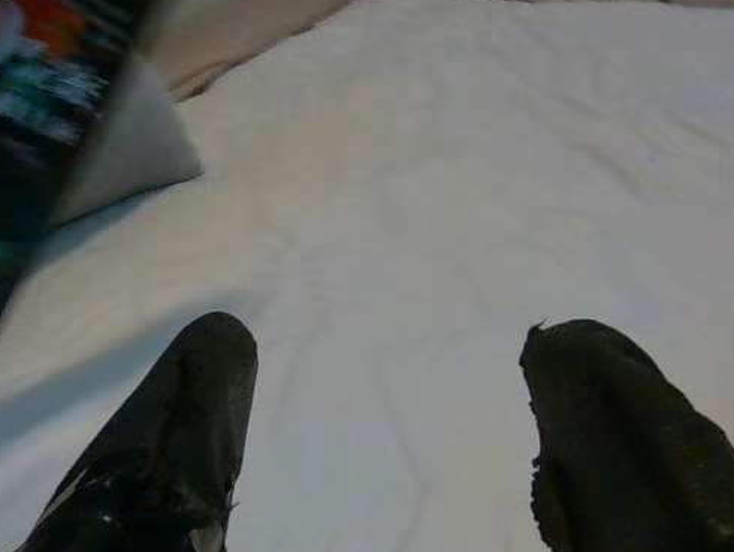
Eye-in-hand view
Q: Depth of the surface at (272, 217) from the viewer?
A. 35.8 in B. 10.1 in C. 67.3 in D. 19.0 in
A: D.
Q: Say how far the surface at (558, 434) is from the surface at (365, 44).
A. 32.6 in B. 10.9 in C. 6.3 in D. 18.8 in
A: A.
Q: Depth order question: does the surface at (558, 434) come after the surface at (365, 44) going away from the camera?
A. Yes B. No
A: B.
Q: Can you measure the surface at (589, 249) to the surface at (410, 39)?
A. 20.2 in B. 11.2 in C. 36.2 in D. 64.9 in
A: A.
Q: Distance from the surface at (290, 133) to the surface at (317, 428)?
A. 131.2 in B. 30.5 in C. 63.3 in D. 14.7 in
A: D.
